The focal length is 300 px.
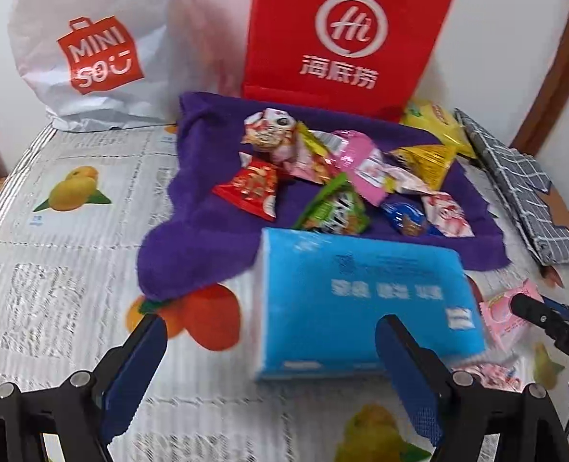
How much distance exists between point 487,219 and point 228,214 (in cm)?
29.0

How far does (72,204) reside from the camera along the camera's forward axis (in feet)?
0.76

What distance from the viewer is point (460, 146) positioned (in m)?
0.44

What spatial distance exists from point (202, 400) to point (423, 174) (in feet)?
1.09

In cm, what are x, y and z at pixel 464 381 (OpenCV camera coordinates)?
(5.4, 4.3, 6.7)

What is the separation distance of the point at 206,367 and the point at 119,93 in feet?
0.97

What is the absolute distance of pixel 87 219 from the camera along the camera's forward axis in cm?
22.4

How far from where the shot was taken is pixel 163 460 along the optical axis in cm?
12.6

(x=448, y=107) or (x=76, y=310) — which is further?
(x=448, y=107)

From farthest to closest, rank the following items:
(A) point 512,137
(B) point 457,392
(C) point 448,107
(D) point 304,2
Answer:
(A) point 512,137 > (C) point 448,107 > (D) point 304,2 > (B) point 457,392

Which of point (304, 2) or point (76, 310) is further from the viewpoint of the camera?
point (304, 2)

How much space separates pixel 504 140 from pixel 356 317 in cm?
73.2

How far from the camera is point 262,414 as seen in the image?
0.526 ft

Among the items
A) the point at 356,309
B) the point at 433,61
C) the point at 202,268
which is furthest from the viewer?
the point at 433,61

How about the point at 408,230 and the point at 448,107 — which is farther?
the point at 448,107

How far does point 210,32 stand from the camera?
0.30m

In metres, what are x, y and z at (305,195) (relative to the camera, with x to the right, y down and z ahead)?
(0.021, -0.034, 0.288)

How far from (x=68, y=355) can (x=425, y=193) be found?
36.8 cm

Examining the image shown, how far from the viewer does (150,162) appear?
28.2 centimetres

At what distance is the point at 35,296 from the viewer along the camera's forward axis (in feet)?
0.55

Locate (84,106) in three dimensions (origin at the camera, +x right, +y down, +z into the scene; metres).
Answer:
(-0.236, -0.151, 0.271)

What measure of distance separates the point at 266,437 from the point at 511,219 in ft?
1.48

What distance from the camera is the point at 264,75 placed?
1.070 ft
